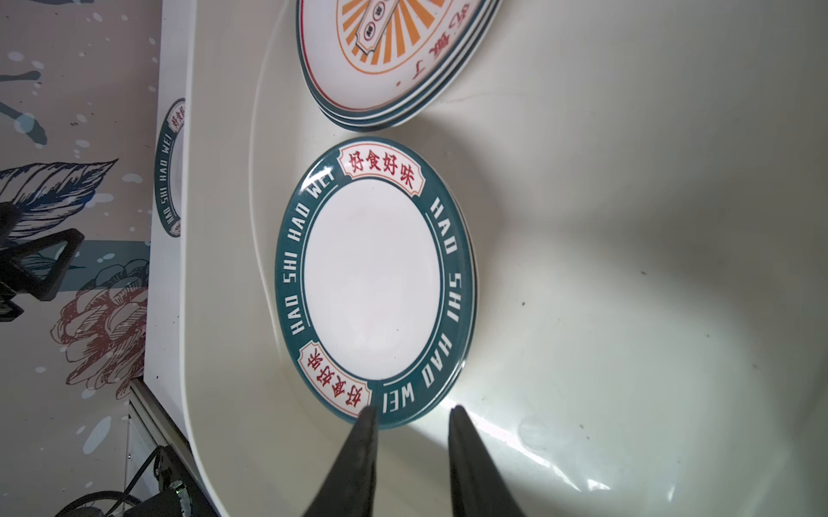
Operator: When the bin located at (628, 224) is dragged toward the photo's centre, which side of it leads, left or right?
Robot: left
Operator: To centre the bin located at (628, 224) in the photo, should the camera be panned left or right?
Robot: right
